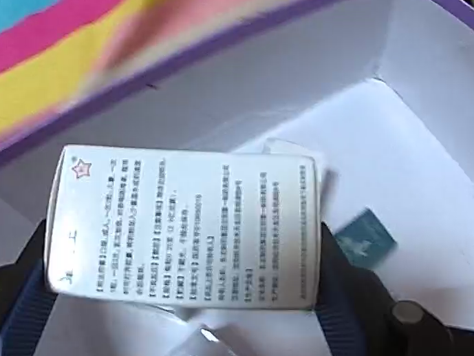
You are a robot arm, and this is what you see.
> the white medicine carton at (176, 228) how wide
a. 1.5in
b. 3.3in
a
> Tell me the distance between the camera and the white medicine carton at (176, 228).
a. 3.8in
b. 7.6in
a
